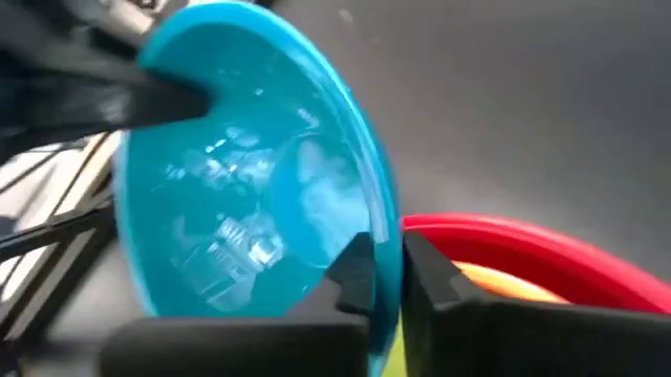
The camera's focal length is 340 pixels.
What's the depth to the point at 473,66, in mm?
Roughly 338 millimeters from the viewpoint.
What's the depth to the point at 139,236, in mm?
Its depth is about 172 millimeters.
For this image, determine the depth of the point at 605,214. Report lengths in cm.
Somewhere near 24.5 centimeters.
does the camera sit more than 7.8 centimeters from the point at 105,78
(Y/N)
Y
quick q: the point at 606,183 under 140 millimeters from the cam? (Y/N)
N
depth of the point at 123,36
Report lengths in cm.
I'd estimate 15.7 centimeters.
